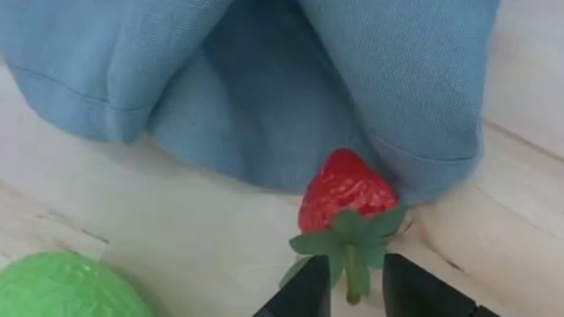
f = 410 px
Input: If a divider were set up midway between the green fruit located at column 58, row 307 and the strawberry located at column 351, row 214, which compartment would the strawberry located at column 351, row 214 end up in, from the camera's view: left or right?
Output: Right
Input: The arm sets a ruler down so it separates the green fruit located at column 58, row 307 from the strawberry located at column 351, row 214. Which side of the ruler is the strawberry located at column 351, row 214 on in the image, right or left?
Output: Right
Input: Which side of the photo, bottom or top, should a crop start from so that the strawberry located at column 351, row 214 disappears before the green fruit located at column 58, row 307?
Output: Top
